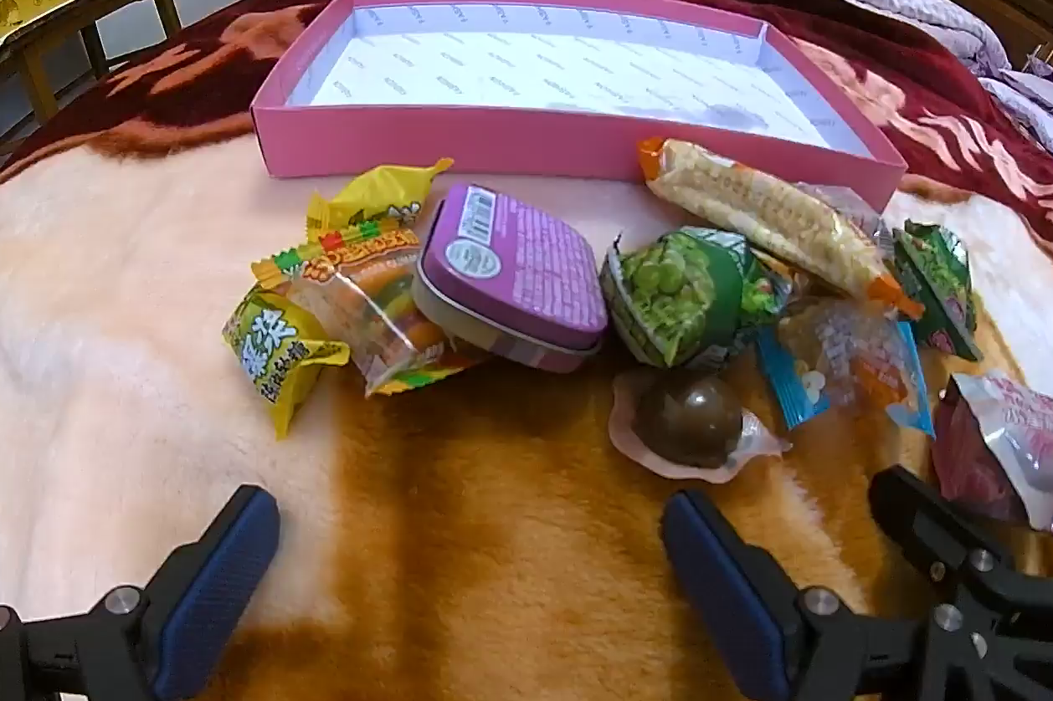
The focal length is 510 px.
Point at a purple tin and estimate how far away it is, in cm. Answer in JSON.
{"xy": [505, 275], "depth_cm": 11.3}
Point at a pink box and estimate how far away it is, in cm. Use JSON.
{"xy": [519, 79], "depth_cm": 23.3}
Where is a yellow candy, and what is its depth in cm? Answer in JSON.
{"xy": [384, 192], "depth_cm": 14.9}
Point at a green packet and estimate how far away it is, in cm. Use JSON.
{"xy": [690, 298], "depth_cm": 10.8}
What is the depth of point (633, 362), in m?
0.135
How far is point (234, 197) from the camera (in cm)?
18.3
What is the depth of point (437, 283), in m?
0.111
